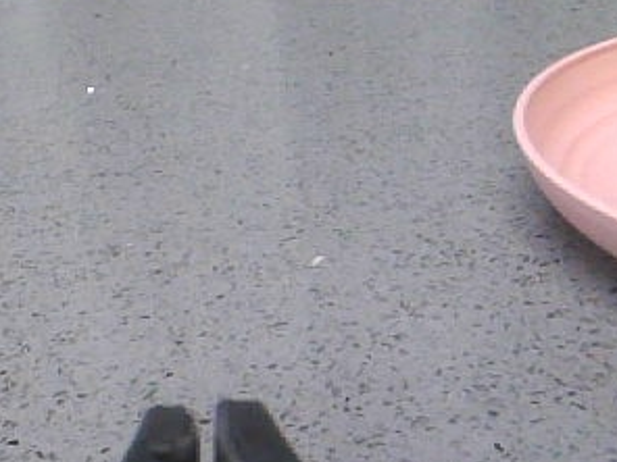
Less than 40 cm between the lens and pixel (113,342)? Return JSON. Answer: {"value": true}
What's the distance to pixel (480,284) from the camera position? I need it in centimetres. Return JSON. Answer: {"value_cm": 29.5}
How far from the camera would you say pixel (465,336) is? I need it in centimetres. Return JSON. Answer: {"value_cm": 27.2}
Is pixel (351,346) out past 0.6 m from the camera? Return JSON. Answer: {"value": false}
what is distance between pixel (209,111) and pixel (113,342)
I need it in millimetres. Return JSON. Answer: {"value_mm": 177}
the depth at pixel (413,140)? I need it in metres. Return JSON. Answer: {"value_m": 0.392}
